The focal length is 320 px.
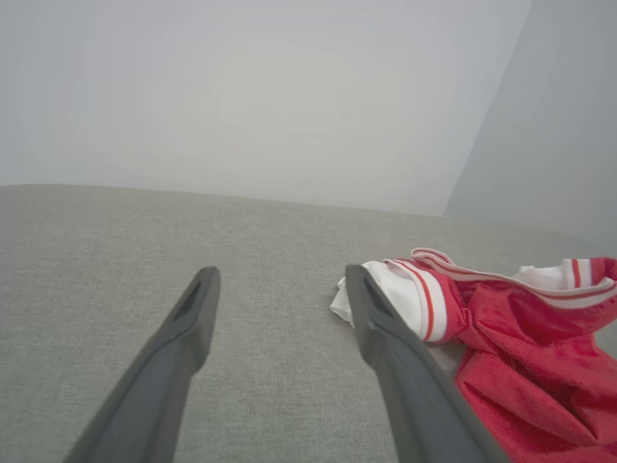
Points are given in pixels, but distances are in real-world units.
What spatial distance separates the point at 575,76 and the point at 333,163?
567 mm

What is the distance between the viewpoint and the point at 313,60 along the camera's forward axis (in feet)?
1.871

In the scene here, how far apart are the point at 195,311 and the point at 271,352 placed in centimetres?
16.7

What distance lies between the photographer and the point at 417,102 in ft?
2.138

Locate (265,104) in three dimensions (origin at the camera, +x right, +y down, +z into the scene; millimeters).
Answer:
(-82, -245, 595)

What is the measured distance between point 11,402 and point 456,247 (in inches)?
17.53

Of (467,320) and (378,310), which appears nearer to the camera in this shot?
(378,310)

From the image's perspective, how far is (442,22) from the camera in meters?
0.579

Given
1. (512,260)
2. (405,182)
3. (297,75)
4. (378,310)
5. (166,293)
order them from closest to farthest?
1. (378,310)
2. (166,293)
3. (512,260)
4. (297,75)
5. (405,182)

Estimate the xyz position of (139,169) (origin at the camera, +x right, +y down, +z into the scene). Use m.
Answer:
(-0.341, -0.126, 0.610)

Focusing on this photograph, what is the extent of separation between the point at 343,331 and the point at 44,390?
8.12 inches

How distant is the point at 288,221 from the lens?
16.02 inches

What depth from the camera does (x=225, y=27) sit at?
20.24 inches

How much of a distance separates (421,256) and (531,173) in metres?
0.700

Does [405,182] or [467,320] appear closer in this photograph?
[467,320]

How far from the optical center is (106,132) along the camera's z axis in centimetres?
56.2

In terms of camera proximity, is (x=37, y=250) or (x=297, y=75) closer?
(x=37, y=250)

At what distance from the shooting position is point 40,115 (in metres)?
0.524

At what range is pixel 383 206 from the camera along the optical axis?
2.520 feet

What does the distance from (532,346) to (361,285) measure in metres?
0.192

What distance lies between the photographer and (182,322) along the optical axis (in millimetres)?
76

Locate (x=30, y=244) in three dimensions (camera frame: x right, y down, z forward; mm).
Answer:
(-277, 14, 290)

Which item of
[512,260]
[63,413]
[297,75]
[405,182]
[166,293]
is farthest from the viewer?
[405,182]
